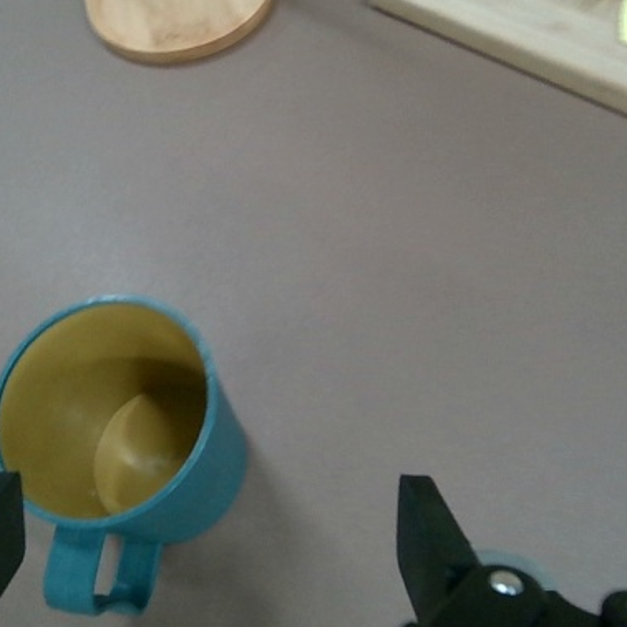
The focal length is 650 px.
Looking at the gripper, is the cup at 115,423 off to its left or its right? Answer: I'd say left.
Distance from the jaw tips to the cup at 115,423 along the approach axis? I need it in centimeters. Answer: Looks like 15.0 centimeters.
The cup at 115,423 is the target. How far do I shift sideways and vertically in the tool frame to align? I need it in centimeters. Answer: Move 5.7 centimeters left and 2.7 centimeters down.
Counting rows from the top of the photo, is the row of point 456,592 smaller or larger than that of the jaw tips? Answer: The row number is larger for point 456,592.
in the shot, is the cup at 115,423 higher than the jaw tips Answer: Yes.
